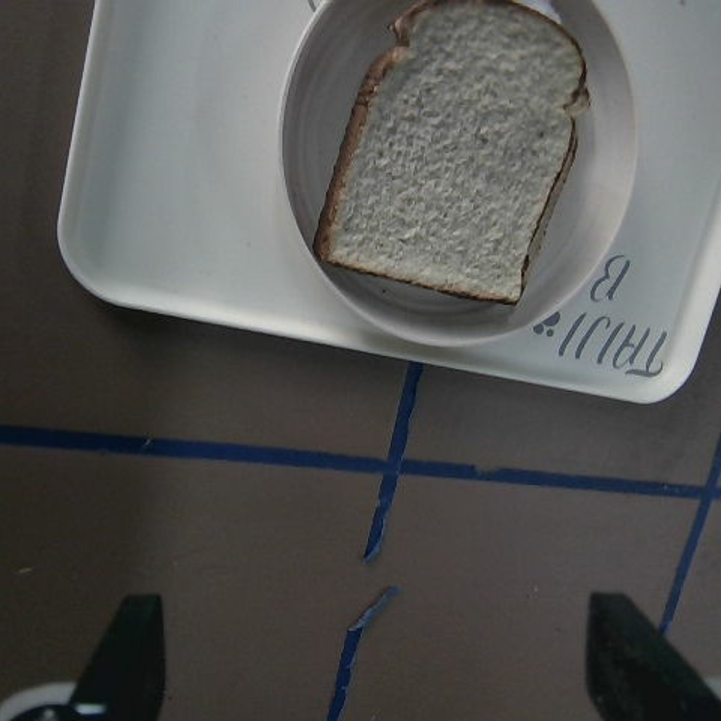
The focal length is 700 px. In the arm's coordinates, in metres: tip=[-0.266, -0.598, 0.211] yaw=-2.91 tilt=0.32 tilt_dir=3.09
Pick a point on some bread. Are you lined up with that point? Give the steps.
Bread: at (458, 146)
Spot straight below the gripper: (216, 398)
Gap right in the picture: about 0.110 m
Gap up in the picture: about 0.121 m
Picture right, in the arm's axes = (cos(yaw), sin(yaw)) = (cos(-2.91), sin(-2.91)) = (-0.973, -0.230)
Picture up, in the arm's axes = (-sin(yaw), cos(yaw)) = (0.230, -0.973)
Move = gap right * picture right + gap up * picture up = 0.110 * (-0.973, -0.230) + 0.121 * (0.230, -0.973) = (-0.079, -0.143) m
New position = tip + move = (-0.266, -0.598) + (-0.079, -0.143) = (-0.345, -0.741) m
Length of the move = sqrt((-0.079)^2 + (-0.143)^2) = 0.163 m
Lined up (within 0.02 m)? 0.163 >= 0.02, so no
